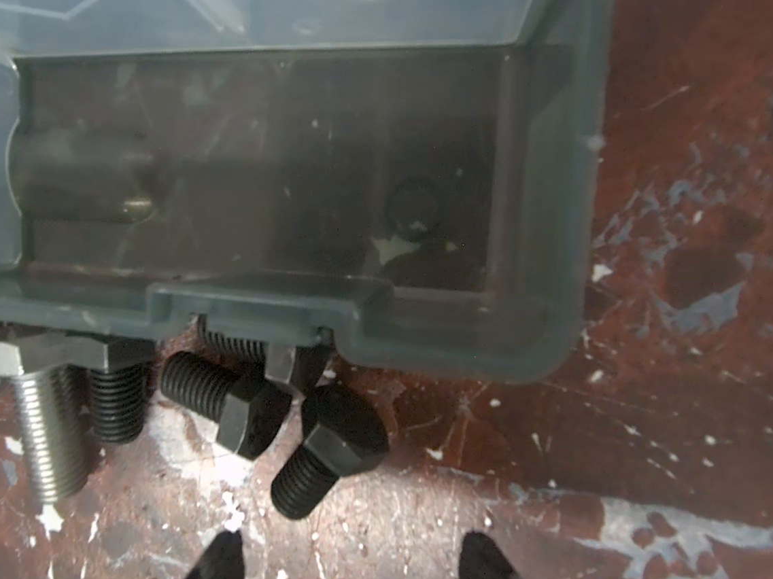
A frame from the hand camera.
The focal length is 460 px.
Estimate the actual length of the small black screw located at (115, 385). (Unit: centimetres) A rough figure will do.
It's 2 centimetres long.
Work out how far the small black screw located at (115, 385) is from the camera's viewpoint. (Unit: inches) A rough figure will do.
The camera is 5 inches from the small black screw located at (115, 385).
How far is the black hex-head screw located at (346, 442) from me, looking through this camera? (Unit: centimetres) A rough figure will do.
11 centimetres from the camera.
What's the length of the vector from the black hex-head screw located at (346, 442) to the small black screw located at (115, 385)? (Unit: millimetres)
Around 68 millimetres.
